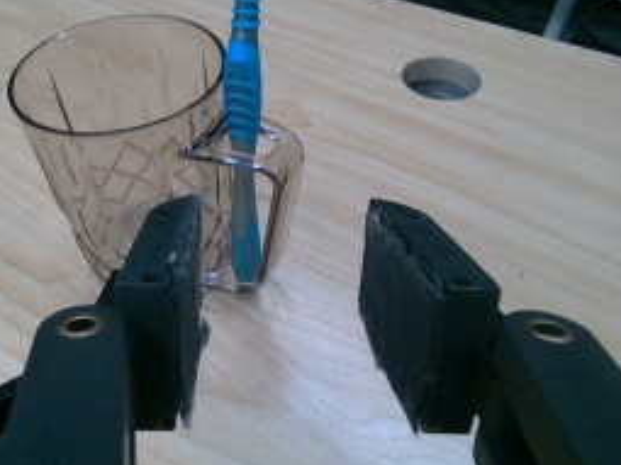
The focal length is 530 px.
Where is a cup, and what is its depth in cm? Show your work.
Location: (118, 83)
Opposite edges: (102, 19), (238, 291)
Size in pixels = sqrt((238 - 102)^2 + (291 - 19)^2) = 304 px
Actual size ≈ 12.8 cm
Depth = focal length * actual size / size in pixels = 530 * 12.8 / 304 = 22.3 cm
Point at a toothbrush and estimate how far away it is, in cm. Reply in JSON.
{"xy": [242, 83], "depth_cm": 16.5}
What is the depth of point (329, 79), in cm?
35.1
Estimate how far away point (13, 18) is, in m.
0.437
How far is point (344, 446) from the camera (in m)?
0.193
